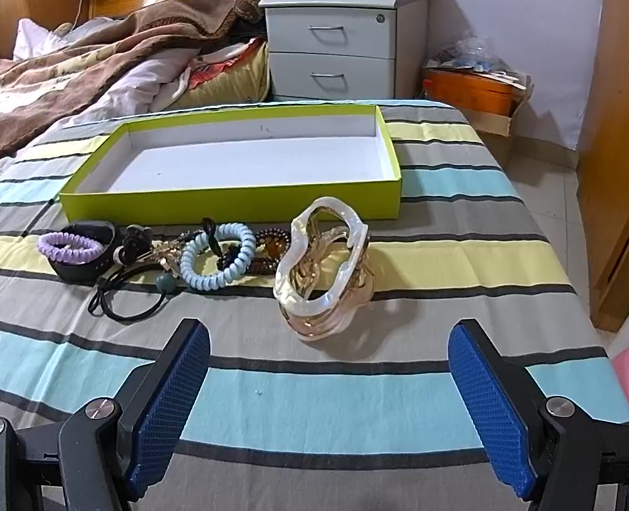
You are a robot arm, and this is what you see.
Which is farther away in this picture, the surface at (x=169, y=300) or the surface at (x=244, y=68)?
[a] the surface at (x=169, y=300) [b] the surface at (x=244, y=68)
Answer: b
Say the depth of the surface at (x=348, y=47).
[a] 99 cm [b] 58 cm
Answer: a
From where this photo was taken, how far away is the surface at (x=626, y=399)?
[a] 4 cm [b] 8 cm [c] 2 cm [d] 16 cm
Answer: d
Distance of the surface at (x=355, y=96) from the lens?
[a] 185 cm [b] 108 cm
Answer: b
